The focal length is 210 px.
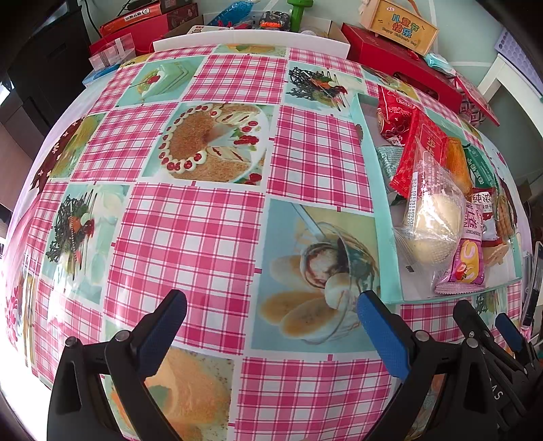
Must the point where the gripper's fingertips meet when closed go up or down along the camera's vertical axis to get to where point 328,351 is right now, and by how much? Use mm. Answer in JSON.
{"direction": "down", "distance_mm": 52}

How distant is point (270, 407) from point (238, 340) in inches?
2.39

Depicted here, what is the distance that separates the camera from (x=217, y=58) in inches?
9.11

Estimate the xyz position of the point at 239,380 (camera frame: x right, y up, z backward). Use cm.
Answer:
(-2.2, -10.4, -12.0)

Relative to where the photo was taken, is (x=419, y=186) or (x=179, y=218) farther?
(x=179, y=218)

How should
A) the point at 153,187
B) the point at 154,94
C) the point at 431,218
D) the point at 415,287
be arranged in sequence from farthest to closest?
1. the point at 154,94
2. the point at 153,187
3. the point at 415,287
4. the point at 431,218

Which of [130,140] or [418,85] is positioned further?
[418,85]

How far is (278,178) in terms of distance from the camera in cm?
17.4

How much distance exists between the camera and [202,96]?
209 mm

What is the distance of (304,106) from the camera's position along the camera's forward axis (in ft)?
0.70

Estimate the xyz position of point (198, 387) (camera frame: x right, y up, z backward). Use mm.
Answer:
(-53, -112, -115)

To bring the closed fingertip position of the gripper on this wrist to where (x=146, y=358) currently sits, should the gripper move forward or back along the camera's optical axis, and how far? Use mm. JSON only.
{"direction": "back", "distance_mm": 72}

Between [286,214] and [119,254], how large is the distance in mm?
146

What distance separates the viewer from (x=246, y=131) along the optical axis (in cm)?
19.1

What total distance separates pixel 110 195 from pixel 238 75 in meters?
0.22

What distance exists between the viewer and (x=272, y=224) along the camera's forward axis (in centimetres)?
16.1

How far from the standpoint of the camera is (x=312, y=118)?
0.21 metres

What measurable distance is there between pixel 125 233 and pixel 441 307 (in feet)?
0.99

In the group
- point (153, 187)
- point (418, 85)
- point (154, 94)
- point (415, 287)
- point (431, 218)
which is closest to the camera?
point (431, 218)

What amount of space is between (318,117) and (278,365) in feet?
0.81

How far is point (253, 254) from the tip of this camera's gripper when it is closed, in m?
0.03

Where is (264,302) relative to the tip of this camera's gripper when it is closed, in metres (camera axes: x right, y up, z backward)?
(-0.004, -0.014, -0.010)

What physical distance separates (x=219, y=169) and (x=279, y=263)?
0.10 meters

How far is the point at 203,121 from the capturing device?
19.4 cm

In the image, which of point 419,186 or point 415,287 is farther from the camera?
point 415,287

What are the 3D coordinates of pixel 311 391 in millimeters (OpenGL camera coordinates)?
(30, -117, -121)

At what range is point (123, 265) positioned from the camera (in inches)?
5.52
